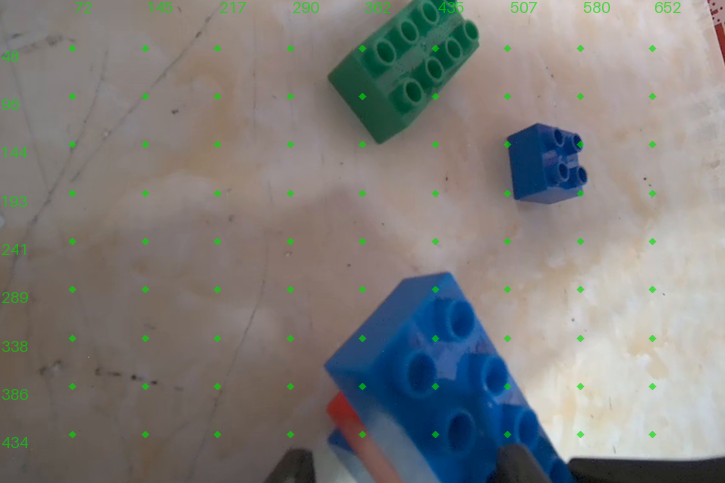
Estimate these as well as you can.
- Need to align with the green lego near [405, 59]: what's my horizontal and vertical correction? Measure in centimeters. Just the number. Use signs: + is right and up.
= 0, 7
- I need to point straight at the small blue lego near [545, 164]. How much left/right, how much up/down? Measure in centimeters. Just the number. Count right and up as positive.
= 7, 2
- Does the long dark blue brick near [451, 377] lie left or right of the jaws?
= right
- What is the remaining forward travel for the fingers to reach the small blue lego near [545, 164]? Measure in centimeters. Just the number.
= 13
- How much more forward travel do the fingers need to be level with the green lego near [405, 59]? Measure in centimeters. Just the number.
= 11
